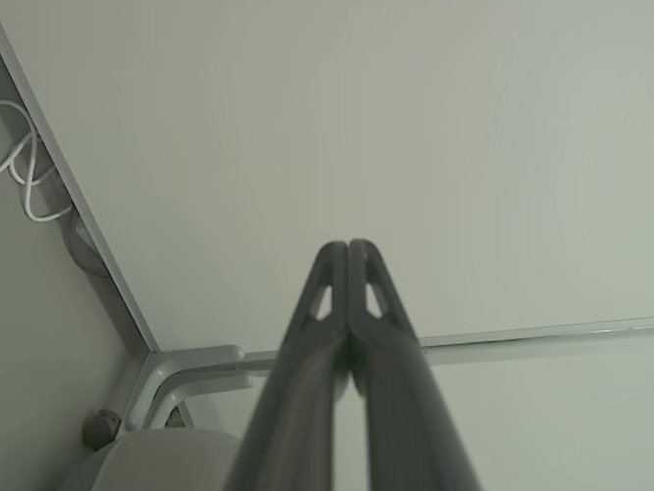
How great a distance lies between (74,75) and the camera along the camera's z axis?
66.9 cm

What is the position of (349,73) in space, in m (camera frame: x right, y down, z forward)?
(0.031, -0.234, 0.642)

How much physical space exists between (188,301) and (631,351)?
0.833 meters

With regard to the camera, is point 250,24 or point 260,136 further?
point 260,136

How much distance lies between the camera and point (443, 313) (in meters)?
0.879

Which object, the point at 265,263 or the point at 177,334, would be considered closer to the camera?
the point at 265,263

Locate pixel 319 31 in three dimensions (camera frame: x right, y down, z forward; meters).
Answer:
(-0.009, -0.279, 0.613)

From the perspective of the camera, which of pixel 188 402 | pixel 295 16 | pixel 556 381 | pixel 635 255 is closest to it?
pixel 295 16

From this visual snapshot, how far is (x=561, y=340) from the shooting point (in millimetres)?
887

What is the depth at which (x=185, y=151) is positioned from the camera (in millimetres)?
725

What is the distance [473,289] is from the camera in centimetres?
84.5

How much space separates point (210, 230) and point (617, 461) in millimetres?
1032

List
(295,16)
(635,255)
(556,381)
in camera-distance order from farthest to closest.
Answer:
(556,381), (635,255), (295,16)

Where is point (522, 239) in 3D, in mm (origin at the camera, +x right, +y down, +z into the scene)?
(324, -10, 776)

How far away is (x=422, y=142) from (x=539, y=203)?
0.218 metres

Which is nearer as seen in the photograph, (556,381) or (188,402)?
(556,381)

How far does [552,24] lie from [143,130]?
1.911 feet

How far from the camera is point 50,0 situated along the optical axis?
61.4 centimetres

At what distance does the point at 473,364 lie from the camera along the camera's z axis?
92.6cm

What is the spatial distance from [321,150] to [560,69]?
0.350 metres

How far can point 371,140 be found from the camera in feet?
2.284

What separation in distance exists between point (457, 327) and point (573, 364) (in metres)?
0.242

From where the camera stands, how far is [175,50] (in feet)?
2.105
